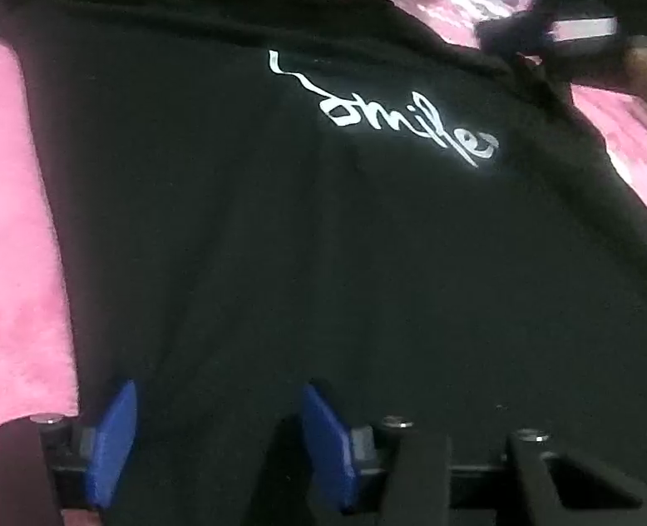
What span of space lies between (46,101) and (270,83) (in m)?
0.137

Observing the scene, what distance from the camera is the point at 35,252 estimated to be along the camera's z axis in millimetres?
178

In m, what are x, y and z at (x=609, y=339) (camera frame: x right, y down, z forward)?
(0.150, 0.039, 0.297)

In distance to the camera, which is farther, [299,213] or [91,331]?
[299,213]

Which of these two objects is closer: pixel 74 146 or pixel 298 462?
pixel 298 462

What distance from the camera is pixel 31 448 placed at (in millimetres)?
85

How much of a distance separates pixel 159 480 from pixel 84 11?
0.272 meters

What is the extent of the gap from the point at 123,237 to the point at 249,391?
0.226 ft

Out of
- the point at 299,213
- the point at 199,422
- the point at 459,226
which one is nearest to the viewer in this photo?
the point at 199,422

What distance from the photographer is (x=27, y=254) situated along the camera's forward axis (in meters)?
0.176

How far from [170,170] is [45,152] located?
1.98 inches

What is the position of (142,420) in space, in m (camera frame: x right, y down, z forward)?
(-0.046, 0.041, 0.153)

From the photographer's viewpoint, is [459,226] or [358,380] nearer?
[358,380]

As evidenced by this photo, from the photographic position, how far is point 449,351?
9.18 inches

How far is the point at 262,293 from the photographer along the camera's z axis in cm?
21.0

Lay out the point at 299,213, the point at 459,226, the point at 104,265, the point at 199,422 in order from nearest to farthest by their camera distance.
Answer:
1. the point at 199,422
2. the point at 104,265
3. the point at 299,213
4. the point at 459,226

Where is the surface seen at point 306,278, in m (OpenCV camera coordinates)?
(-0.006, 0.006, 0.227)

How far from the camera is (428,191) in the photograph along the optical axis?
32.5cm

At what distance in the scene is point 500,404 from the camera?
22.3 centimetres

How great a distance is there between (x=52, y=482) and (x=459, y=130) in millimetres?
385

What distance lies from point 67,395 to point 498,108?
435 millimetres

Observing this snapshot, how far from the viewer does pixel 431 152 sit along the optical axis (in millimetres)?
368

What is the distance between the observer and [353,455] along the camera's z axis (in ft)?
0.332
